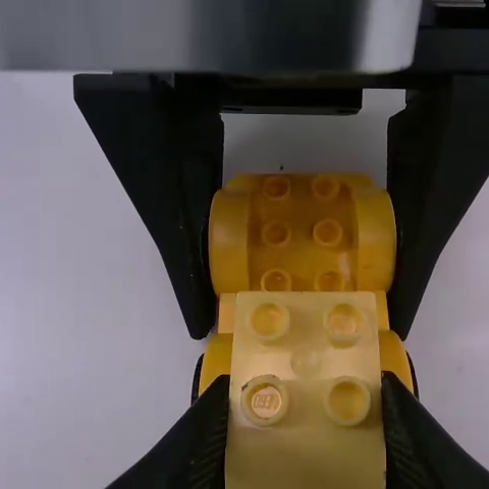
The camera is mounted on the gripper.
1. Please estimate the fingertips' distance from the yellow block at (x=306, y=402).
0.015 m.
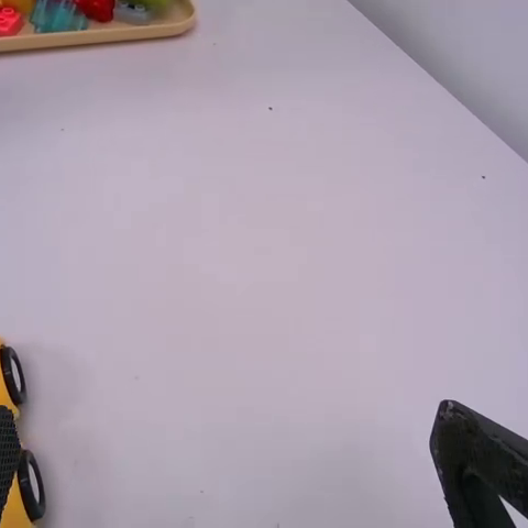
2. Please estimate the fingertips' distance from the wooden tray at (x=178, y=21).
0.416 m.
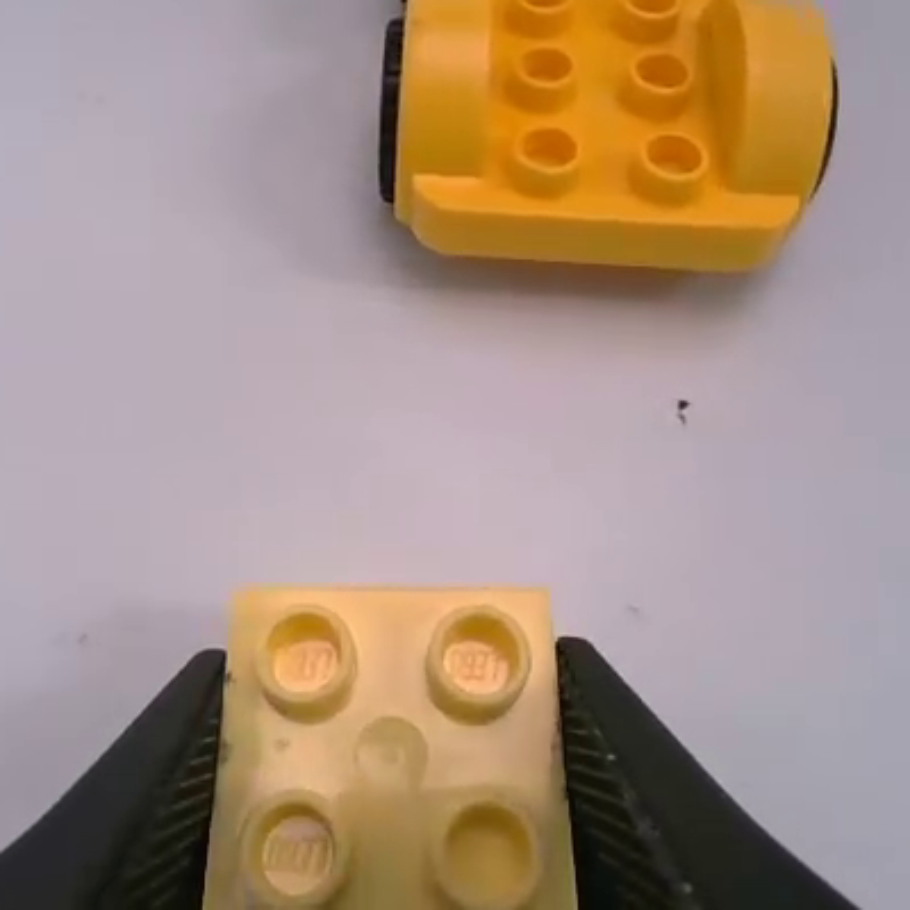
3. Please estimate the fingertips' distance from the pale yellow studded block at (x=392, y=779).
0.015 m.
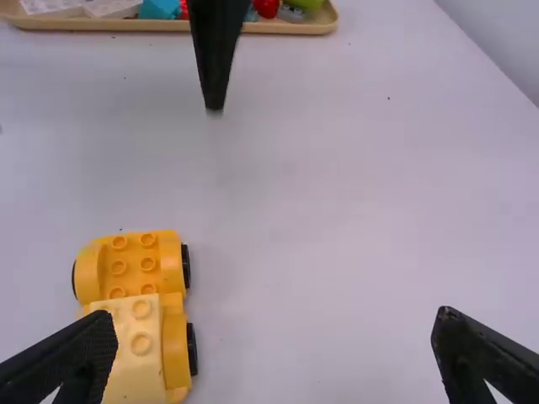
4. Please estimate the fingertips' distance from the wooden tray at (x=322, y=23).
0.419 m.
